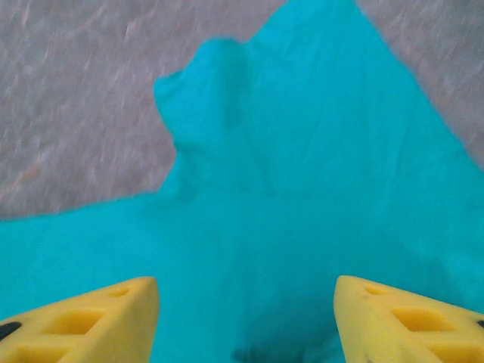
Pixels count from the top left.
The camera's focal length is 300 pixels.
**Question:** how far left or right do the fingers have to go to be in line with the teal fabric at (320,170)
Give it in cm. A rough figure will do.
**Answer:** It's 5 cm right.

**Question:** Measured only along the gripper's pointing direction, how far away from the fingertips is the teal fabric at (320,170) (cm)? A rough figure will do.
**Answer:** That'd be 10 cm.

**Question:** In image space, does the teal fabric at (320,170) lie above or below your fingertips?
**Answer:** The teal fabric at (320,170) appears above the fingertips in the picture.

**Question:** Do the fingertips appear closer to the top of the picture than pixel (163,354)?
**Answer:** Yes.

